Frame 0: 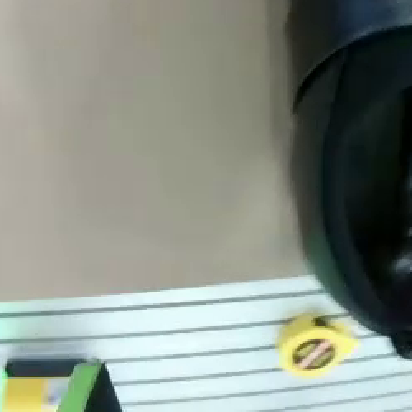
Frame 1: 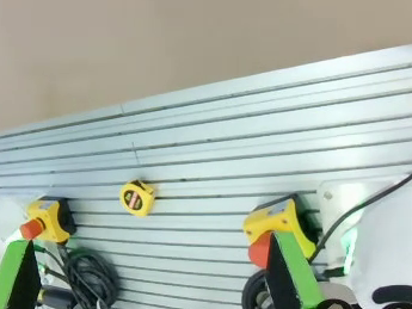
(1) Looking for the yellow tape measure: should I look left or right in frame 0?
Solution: right
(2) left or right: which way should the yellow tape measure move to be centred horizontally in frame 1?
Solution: right
